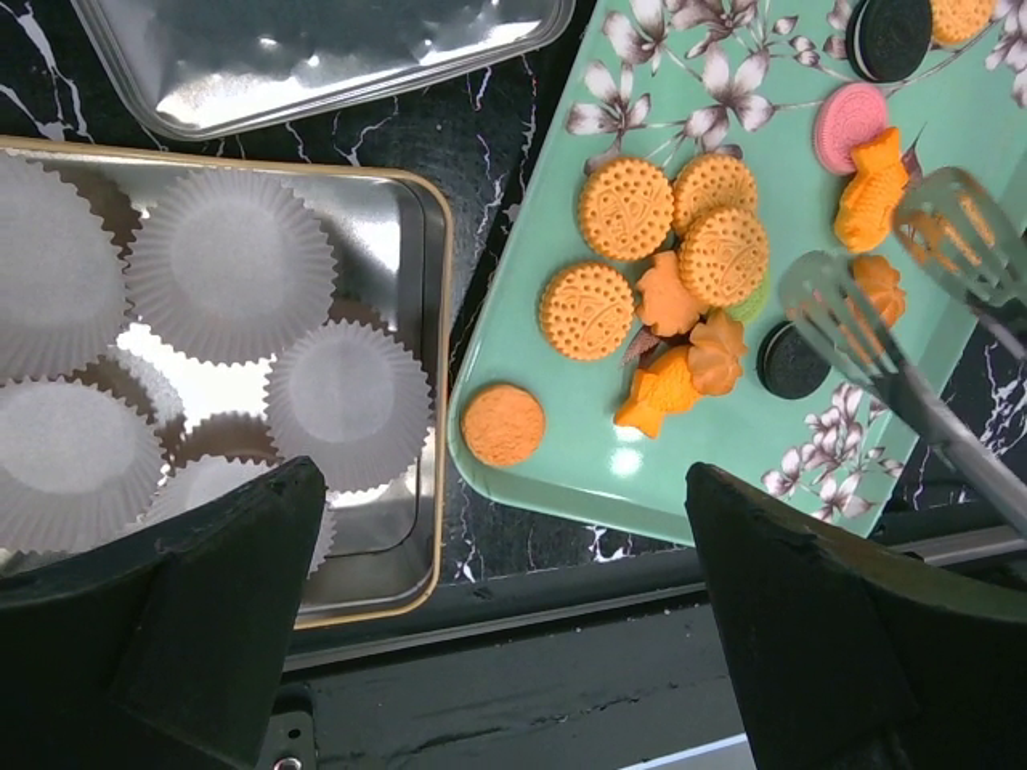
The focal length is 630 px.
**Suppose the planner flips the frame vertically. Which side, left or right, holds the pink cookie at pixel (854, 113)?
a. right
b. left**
a

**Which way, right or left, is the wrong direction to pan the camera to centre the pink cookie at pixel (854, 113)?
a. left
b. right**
a

